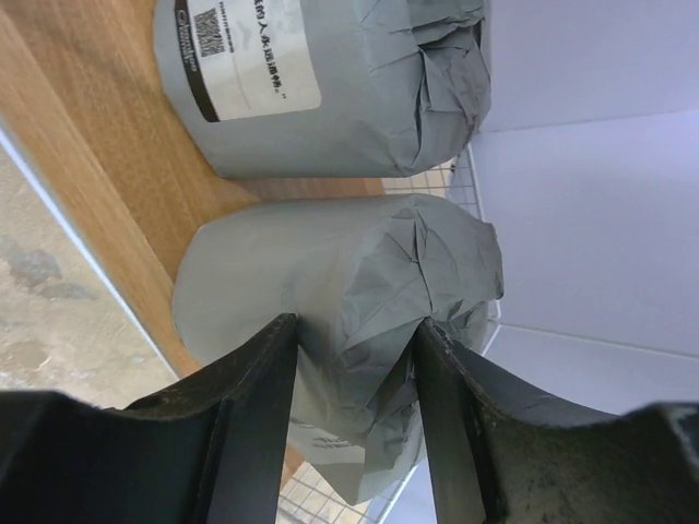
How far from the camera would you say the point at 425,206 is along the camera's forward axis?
0.15 metres

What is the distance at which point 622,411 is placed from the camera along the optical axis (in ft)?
1.05

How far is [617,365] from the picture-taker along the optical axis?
33.0 cm

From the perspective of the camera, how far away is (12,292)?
0.535 ft

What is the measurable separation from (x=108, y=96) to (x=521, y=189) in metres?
0.37

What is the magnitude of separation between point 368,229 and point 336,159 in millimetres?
44

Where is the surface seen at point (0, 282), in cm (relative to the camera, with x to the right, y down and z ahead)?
(-13.5, 0.5, 16.0)

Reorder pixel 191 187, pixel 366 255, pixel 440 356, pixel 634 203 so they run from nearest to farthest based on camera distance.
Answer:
pixel 440 356, pixel 366 255, pixel 191 187, pixel 634 203

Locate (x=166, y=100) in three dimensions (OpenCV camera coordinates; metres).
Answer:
(-0.086, -0.075, 0.191)

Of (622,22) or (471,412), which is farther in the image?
(622,22)

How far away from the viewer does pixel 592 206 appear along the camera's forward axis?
0.39m

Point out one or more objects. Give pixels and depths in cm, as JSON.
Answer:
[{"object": "shelf", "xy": [87, 165], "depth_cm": 16.9}, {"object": "grey roll", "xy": [360, 261], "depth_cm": 13.0}]

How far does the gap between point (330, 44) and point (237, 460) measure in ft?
0.38

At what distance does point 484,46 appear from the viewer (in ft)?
0.58

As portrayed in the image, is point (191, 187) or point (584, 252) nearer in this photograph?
point (191, 187)

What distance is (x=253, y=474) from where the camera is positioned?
88mm

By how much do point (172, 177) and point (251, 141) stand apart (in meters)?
0.05

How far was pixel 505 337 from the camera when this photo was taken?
0.39 meters
